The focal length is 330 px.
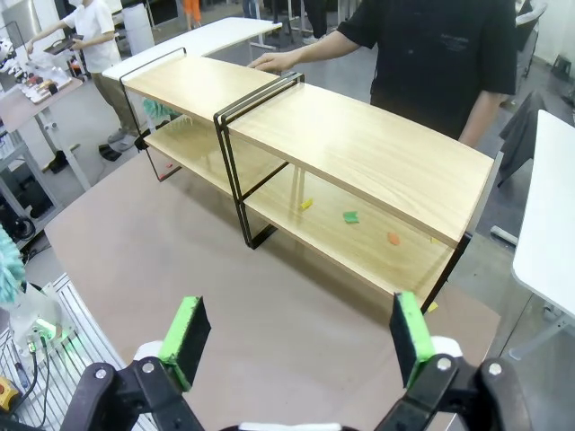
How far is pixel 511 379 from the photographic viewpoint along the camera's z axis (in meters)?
0.071

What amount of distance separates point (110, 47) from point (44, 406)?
2199 mm

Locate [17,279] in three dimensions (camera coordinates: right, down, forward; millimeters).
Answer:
(-394, 85, 350)

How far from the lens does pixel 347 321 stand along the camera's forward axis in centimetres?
63.3

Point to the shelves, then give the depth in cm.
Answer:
[359, 148], 45.4 cm

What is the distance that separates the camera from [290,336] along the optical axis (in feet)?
2.038

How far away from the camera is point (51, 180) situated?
2.404 metres

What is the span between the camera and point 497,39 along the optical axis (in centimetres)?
52.6

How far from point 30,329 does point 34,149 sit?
3.099 meters

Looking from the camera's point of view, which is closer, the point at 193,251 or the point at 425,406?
the point at 425,406

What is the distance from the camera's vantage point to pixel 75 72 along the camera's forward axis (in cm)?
389.3

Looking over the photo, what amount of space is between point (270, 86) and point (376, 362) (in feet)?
1.824

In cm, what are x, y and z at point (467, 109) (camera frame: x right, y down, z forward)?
(44.9, -28.1, 69.1)

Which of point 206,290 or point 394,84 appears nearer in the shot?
point 206,290

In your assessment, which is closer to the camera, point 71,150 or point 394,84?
point 394,84

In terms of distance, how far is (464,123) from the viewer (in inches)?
28.45

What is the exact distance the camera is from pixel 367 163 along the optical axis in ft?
1.417

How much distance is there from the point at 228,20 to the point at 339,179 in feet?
8.104
